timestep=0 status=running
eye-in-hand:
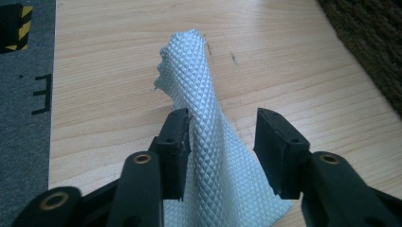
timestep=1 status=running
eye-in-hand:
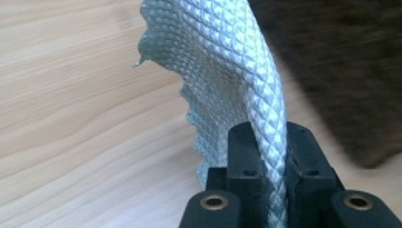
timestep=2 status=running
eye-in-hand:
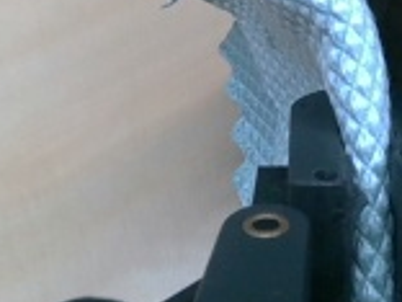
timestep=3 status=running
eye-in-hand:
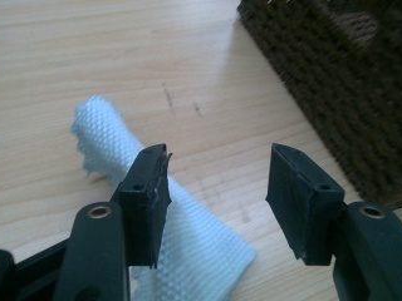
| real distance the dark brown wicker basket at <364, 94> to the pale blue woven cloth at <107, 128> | 17.1 cm |
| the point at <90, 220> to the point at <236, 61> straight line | 24.9 cm |
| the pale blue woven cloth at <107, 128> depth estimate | 15.9 cm |
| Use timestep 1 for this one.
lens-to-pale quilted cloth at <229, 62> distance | 9.4 cm |
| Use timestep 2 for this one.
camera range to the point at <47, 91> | 21.4 cm |
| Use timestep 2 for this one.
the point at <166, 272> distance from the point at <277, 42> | 8.6 cm |
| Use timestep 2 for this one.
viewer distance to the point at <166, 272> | 17.9 cm |
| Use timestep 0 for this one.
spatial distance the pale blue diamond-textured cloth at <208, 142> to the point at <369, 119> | 16.2 cm |
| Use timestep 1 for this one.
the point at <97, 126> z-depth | 19.2 cm |
